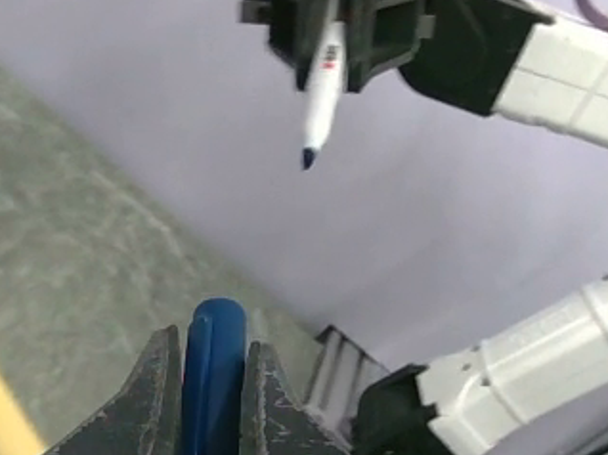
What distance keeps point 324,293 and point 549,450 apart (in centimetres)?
30.8

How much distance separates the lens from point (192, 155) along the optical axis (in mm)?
830

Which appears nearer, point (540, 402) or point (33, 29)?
point (540, 402)

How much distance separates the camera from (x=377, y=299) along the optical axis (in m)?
0.852

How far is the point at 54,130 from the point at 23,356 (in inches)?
12.71

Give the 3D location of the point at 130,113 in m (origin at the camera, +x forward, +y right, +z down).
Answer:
(0.825, -0.192, -0.125)

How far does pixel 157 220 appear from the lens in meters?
0.781

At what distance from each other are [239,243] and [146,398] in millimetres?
744

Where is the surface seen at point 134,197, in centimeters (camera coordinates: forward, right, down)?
(78.3, -17.9, -3.1)

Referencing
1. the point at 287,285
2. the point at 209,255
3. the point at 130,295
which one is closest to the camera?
the point at 130,295

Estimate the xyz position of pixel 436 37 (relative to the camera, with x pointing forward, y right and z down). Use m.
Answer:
(0.374, 0.064, -0.092)

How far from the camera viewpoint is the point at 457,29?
1.222 ft

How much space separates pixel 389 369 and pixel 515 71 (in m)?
0.547

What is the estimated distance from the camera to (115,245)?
695 mm

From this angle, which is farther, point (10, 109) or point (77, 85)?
point (77, 85)

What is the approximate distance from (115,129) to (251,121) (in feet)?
0.515

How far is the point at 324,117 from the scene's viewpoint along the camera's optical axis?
20.6 centimetres

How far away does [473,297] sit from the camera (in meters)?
0.832

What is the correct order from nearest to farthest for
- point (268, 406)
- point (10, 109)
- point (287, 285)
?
point (268, 406), point (10, 109), point (287, 285)

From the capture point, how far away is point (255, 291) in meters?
0.813

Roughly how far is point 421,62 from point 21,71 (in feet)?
1.892

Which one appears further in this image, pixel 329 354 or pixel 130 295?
pixel 329 354

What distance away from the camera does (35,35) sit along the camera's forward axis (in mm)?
813
